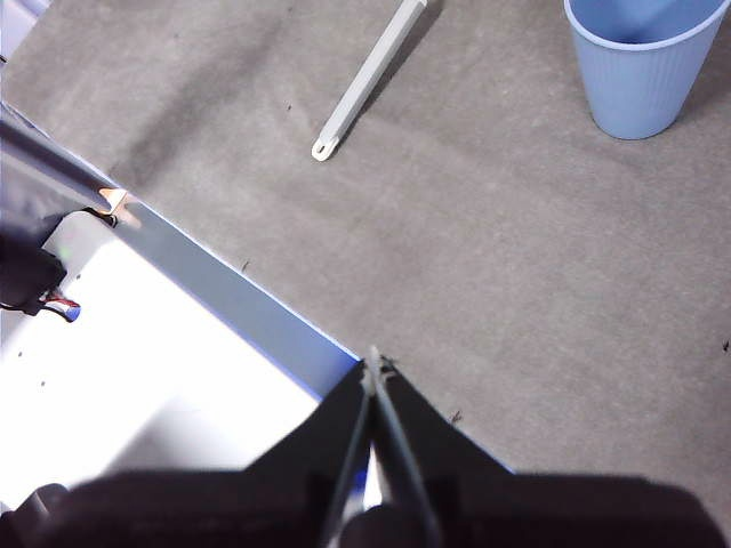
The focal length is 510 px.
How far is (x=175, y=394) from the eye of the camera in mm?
424

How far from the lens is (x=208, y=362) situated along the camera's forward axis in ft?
1.39

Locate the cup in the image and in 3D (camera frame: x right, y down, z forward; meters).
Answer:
(642, 64), at (0.141, -0.109, 0.272)

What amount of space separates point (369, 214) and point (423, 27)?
0.18m

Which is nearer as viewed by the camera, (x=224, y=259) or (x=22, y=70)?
(x=224, y=259)

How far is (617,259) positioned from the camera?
33.3 centimetres

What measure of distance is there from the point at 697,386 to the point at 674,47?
185 mm

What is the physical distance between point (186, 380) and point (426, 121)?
0.949 feet

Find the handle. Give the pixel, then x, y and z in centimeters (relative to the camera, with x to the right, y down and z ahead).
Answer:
[369, 78], at (-0.4, -16.9, 44.7)

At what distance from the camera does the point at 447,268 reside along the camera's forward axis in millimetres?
372

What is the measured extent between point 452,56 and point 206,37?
28.3cm

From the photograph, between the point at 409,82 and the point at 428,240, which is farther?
the point at 409,82

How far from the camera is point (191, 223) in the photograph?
475mm

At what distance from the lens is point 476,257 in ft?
1.21

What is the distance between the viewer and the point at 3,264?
1.533 ft

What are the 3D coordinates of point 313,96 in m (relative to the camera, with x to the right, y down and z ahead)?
(-0.056, -0.161, 0.471)

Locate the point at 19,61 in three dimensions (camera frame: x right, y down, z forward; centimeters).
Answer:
(-46.9, -28.0, 67.9)

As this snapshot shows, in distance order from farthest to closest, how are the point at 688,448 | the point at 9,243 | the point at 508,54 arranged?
the point at 9,243 > the point at 508,54 > the point at 688,448

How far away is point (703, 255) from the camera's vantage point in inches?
12.42
